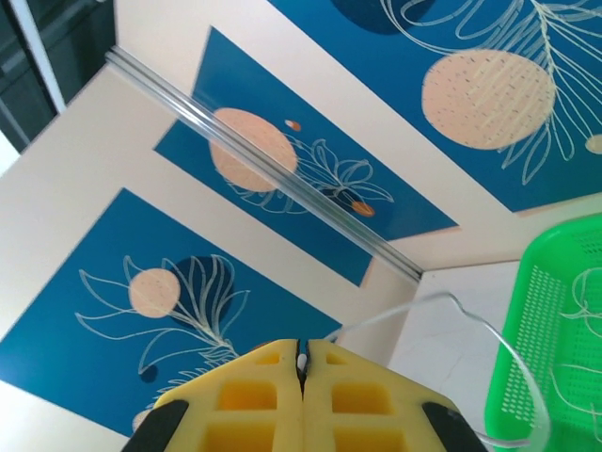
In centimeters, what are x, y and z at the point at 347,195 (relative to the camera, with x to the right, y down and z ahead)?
(11.6, -7.4, 89.2)

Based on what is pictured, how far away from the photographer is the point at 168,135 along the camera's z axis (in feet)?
2.767

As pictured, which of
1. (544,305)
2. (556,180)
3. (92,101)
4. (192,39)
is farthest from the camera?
(92,101)

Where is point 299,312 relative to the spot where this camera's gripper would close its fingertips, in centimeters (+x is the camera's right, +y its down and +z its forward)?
(0.0, 17.6, 80.6)

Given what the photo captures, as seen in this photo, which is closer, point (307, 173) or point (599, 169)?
point (599, 169)

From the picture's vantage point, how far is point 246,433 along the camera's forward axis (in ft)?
0.197

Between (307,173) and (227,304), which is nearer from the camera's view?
(227,304)

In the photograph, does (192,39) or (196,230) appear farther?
(196,230)

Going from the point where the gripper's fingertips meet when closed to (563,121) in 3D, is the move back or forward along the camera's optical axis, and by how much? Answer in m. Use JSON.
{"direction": "forward", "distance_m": 0.381}

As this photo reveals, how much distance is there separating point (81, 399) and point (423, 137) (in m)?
0.784

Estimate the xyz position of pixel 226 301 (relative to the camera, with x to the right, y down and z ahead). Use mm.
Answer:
(-165, 171, 833)

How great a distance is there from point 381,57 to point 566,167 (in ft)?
1.022

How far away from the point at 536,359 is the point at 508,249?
0.264 metres

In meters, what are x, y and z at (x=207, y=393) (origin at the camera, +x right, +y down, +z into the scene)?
(-0.017, 0.030, 0.066)

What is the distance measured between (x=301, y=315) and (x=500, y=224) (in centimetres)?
48.2

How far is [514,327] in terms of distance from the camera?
569 millimetres

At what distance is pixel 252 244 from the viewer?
883mm

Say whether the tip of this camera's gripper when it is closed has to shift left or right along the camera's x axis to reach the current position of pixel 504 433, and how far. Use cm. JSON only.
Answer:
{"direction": "right", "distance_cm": 28.0}

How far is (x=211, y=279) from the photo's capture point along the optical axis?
0.829 m

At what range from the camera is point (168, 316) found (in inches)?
30.67

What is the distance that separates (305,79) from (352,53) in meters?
0.114

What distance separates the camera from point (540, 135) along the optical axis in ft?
1.661

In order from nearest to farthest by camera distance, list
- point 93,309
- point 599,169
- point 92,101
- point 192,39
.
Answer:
point 599,169
point 192,39
point 93,309
point 92,101

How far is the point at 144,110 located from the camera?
0.829 metres

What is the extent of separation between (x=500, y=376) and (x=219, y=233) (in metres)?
0.611

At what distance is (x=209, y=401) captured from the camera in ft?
0.209

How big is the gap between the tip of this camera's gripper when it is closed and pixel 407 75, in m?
0.525
